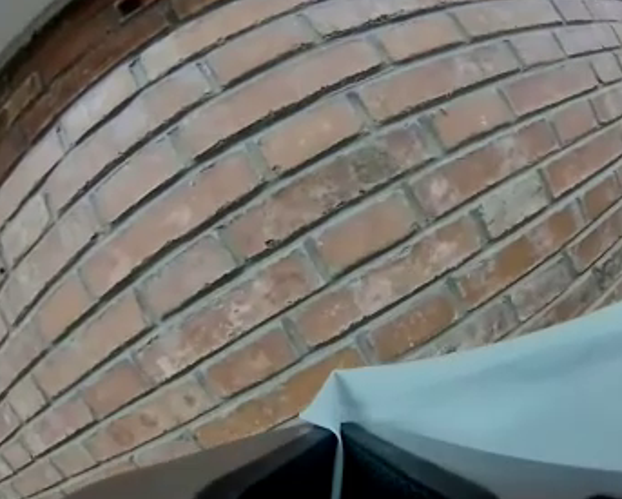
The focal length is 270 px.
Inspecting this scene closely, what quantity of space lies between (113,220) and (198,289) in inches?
4.95

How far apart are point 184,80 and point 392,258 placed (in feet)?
0.981

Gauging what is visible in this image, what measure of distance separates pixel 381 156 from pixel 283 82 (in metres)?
0.130

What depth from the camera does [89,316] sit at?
0.277 m

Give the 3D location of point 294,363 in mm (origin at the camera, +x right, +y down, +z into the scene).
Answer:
(-20, 126, 285)

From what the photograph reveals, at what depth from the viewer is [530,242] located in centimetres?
28.7

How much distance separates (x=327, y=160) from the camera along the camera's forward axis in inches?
11.00

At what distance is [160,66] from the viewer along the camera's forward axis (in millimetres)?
269

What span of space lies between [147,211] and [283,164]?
152 mm

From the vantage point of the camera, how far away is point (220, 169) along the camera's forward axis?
27.6 centimetres

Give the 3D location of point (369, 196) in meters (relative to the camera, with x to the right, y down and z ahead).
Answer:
(0.060, -0.056, 0.281)

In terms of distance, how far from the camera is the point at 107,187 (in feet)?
0.896

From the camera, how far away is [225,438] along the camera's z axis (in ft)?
0.937

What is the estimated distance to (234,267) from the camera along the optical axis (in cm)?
28.0

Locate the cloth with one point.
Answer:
[617, 387]
